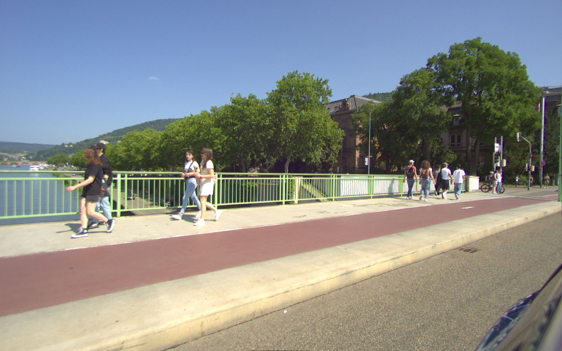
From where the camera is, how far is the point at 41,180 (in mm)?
6041

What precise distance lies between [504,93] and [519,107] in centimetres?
256

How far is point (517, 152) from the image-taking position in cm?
4088

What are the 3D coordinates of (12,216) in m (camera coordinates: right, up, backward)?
(-5.29, -0.85, -5.79)

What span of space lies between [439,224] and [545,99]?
48.8m

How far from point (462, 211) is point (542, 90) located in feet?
144

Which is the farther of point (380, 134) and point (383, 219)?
point (380, 134)

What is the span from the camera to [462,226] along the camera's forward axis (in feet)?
23.1

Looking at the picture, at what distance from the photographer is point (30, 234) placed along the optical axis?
5181mm

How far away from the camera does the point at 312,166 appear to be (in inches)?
2456

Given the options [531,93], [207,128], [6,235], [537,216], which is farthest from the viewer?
[207,128]

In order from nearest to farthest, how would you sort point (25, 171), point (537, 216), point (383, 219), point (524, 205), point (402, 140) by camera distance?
1. point (25, 171)
2. point (383, 219)
3. point (537, 216)
4. point (524, 205)
5. point (402, 140)

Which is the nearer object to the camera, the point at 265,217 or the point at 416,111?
the point at 265,217

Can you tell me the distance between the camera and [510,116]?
3624 centimetres

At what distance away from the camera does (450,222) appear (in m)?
7.50

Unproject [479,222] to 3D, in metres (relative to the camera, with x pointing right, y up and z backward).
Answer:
(5.37, -1.29, -7.74)

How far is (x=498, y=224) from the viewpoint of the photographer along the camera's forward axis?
753cm

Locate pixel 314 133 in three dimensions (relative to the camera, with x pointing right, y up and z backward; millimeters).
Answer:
(5135, 5185, -40072)

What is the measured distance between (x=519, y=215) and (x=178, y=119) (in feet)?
236

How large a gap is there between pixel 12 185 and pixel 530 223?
43.4 ft

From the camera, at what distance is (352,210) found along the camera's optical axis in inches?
353

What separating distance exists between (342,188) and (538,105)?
54377 millimetres
